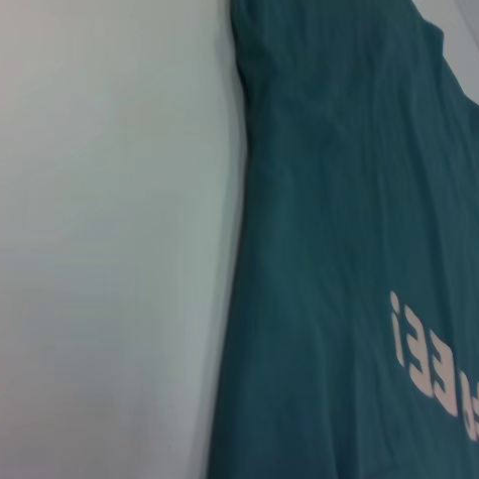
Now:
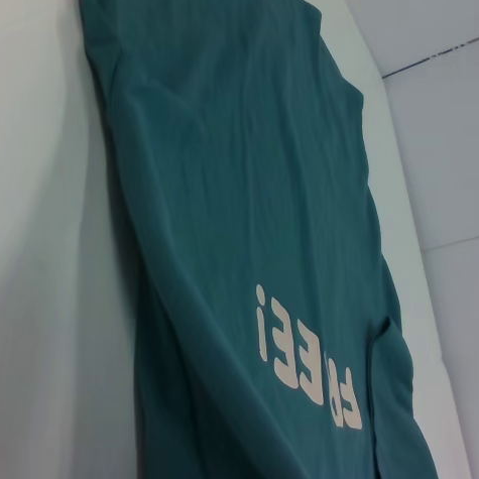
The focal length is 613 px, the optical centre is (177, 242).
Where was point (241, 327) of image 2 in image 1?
[378, 329]
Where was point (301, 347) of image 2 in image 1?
[434, 357]
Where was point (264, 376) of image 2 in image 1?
[401, 380]
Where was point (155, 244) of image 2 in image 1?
[303, 242]
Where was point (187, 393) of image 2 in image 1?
[334, 382]
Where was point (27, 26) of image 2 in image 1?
[194, 46]
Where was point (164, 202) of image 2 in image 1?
[308, 204]
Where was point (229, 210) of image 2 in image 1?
[363, 217]
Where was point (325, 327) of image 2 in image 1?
[457, 341]
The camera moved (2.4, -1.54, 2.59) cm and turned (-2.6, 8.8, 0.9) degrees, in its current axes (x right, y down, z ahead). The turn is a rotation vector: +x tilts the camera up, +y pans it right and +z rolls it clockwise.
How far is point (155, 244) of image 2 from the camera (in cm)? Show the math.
In image 1: (303, 242)
Lens distortion: small
With the camera's turn undone = (303, 242) rotated by (2.6, -8.8, -0.9) degrees = (207, 213)
Disparity in x = 207 - 155 = 52 px
Pixels from centre = 207 - 177 = 30 px
Depth = (focal length × move right - pixels from centre × move ahead) / disparity = (613 × 2.4 - 30 × 2.59) / 52 = (1471.2 - 77.7) / 52 = 1393.5 / 52 = 26.8 cm
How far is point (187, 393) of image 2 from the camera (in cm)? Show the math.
In image 1: (334, 382)
Lens distortion: small
With the camera's turn undone = (334, 382) rotated by (2.6, -8.8, -0.9) degrees = (238, 348)
Disparity in x = 238 - 187 = 51 px
Pixels from centre = 238 - 177 = 61 px
Depth = (focal length × move right - pixels from centre × move ahead) / disparity = (613 × 2.4 - 61 × 2.59) / 51 = (1471.2 - 157.99) / 51 = 1313.21 / 51 = 25.7 cm
